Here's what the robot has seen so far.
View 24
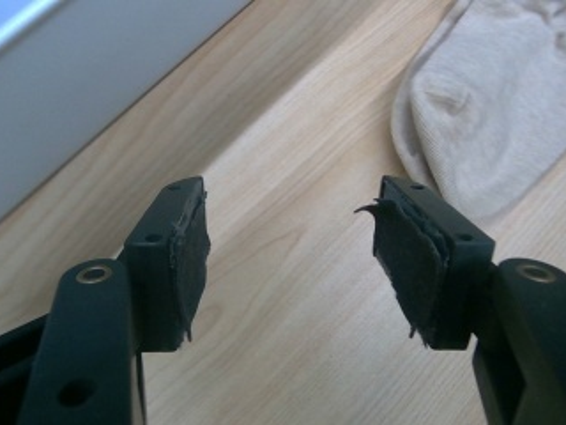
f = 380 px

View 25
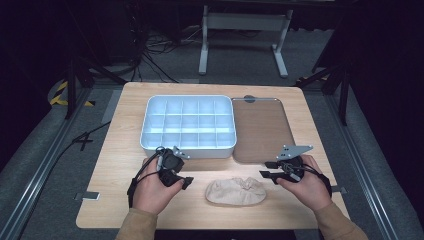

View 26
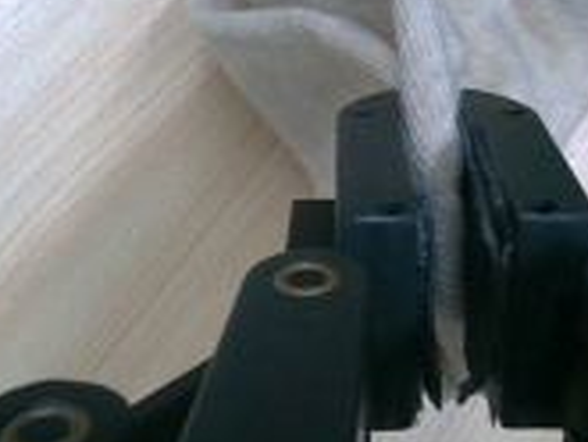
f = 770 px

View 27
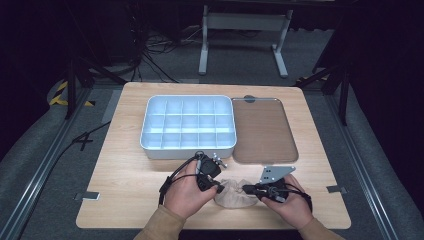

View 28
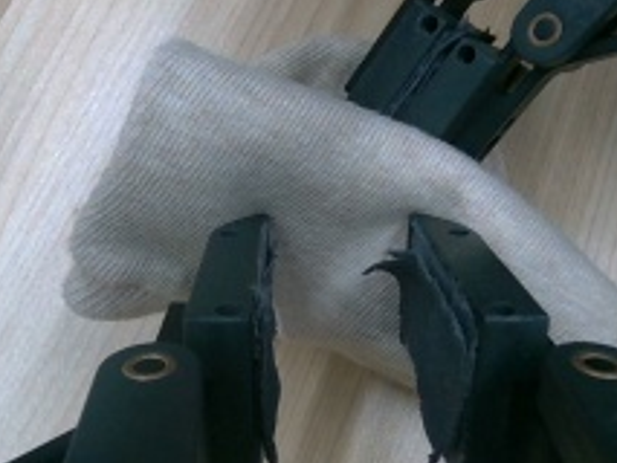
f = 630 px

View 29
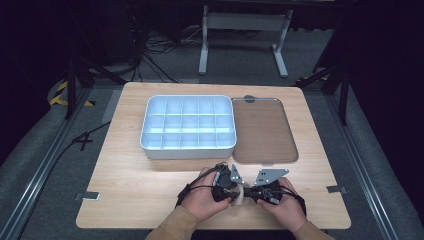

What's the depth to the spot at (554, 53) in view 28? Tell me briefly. That's 10 centimeters.
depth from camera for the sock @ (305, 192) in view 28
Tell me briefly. Close to 9 centimeters.
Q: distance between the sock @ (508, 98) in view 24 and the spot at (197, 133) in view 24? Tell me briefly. roughly 15 centimeters
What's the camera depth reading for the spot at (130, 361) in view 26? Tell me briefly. About 17 centimeters.
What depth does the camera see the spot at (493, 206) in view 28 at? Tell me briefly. Its depth is about 9 centimeters.
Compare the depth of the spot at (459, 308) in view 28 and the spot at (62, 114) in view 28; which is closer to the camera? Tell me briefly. The spot at (459, 308) in view 28, I think.
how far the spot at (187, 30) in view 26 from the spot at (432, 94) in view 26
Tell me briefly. They're about 8 centimeters apart.
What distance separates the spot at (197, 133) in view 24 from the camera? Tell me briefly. The spot at (197, 133) in view 24 sits about 18 centimeters away.
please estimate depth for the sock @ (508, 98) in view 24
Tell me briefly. Estimated at 18 centimeters.
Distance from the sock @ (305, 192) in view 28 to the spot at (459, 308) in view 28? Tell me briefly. Close to 3 centimeters.
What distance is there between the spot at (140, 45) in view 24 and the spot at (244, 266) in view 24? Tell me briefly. Close to 10 centimeters.
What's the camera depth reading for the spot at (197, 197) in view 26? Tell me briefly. 17 centimeters, roughly.
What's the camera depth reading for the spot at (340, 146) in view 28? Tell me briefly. 9 centimeters.
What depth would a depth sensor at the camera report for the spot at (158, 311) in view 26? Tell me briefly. About 17 centimeters from the camera.
